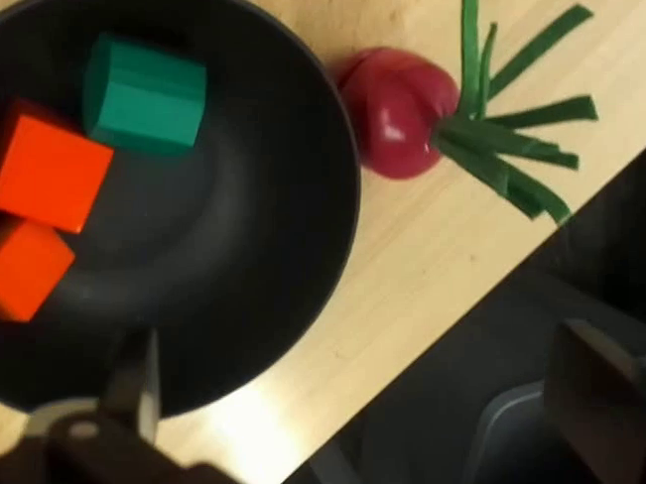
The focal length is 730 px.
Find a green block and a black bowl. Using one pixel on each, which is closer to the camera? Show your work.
Green block: pixel (143, 96), depth ≈ 26.1 cm
Black bowl: pixel (252, 200), depth ≈ 31.9 cm
Comparison: 26.1 < 31.9
Closer to the camera: green block
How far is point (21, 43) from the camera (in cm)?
24.9
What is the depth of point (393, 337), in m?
0.420
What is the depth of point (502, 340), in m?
1.313
